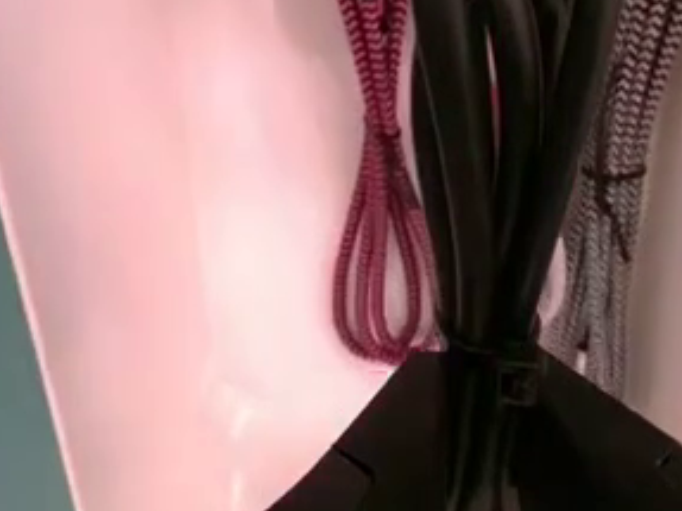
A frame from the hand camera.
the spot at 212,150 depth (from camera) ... 21.6 cm.
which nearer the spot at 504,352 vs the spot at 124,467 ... The spot at 504,352.
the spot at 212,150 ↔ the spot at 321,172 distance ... 3.0 cm.
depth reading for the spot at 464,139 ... 9.1 cm.
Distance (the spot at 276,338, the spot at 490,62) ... 15.8 cm.
